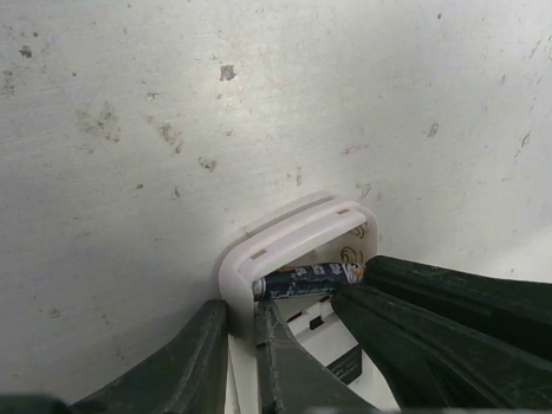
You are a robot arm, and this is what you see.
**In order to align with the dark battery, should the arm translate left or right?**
Right.

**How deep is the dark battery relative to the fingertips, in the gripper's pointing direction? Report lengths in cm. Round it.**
~1 centimetre.

